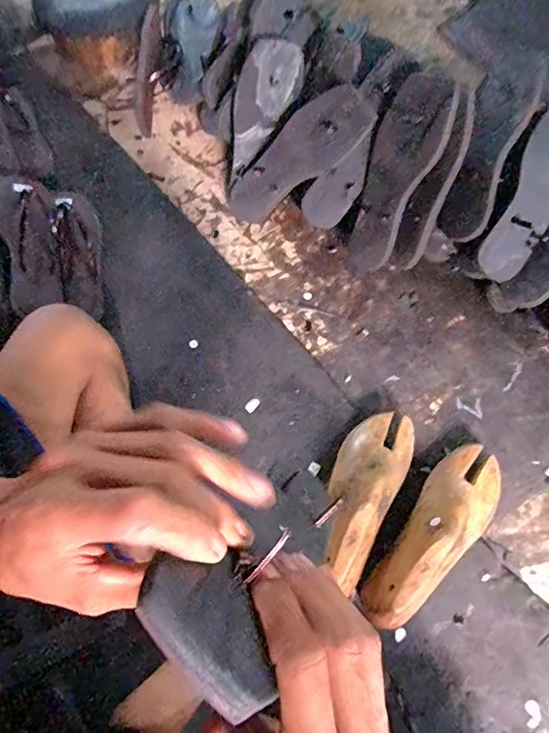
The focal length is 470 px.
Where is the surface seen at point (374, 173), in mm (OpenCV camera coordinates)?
(133, -255, 619)

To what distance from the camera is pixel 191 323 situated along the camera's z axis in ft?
2.147

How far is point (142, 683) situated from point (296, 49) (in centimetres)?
77.3

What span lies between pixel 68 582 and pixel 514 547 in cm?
50.9

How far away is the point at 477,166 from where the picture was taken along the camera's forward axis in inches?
22.79

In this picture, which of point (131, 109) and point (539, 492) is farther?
point (131, 109)

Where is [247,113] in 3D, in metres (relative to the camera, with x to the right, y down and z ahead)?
(-0.039, -0.360, 0.667)

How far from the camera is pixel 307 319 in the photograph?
663mm

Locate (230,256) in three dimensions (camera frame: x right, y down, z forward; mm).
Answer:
(-66, -167, 710)

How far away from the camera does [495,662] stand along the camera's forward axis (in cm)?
48.6

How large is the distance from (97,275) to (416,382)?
472 millimetres

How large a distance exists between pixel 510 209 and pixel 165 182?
1.679 feet

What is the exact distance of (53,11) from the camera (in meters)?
0.798

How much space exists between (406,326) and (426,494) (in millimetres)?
244

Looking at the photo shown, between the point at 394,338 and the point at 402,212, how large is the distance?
16.8cm

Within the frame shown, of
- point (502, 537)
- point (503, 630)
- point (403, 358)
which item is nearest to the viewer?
point (503, 630)

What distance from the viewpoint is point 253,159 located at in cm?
67.7

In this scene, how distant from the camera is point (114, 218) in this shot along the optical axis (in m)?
0.707

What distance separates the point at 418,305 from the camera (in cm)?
68.1

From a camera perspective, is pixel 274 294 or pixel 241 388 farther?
pixel 274 294

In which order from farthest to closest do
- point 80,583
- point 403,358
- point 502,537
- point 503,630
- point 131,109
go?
point 131,109
point 403,358
point 502,537
point 503,630
point 80,583

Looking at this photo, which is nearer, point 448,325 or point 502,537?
point 502,537

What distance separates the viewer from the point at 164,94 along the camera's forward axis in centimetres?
79.0
